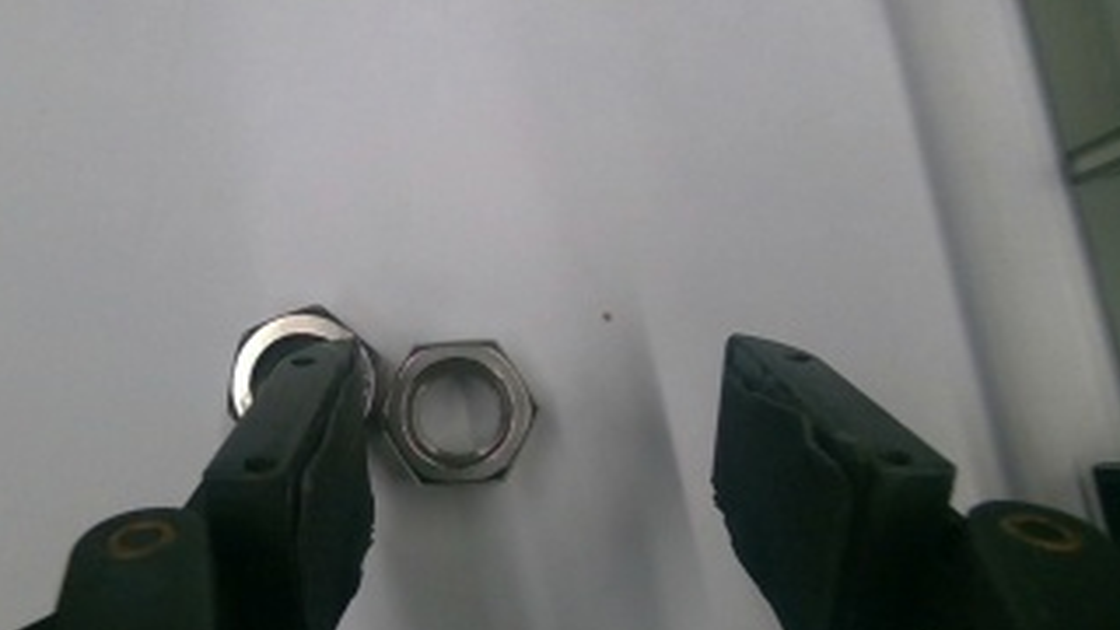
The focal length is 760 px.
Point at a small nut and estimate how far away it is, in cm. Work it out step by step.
Position in the image: (477, 358)
Opposite edges: (386, 411), (537, 411)
Size in pixels = 537 - 386 = 151 px
Actual size ~ 2.2 cm
Depth = focal length * actual size / size in pixels = 760 * 2.2 / 151 = 11.1 cm
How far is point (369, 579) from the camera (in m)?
0.118
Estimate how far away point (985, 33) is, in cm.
12.5
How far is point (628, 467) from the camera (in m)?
0.119
